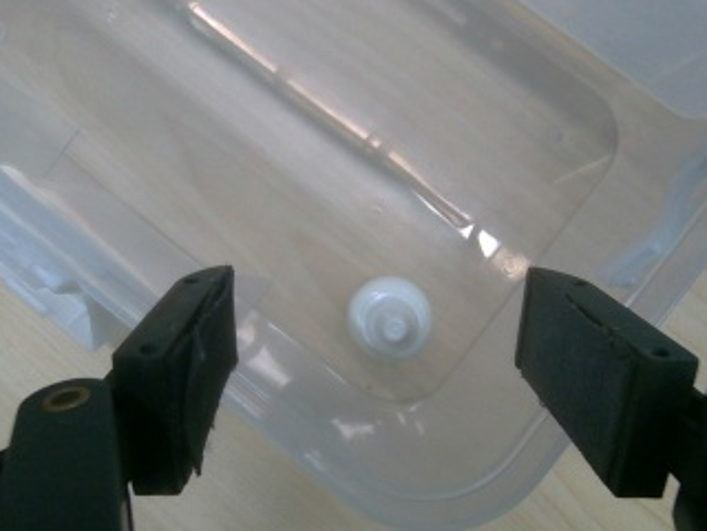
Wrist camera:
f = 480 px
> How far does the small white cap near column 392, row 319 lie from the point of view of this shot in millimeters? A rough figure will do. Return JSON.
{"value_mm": 226}
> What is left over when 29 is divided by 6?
The remainder is 5, because 6 times 4 is 24.
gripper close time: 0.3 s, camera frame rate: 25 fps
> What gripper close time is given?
0.3 s
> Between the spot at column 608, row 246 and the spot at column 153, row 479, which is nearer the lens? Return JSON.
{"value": "spot at column 153, row 479"}
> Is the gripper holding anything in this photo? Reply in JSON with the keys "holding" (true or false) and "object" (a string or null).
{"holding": false, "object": null}
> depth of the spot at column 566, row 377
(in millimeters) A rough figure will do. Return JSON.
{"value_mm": 89}
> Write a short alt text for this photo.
Open gripper above a clear plastic container
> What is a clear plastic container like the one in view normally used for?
It is normally used for storing or carrying things.
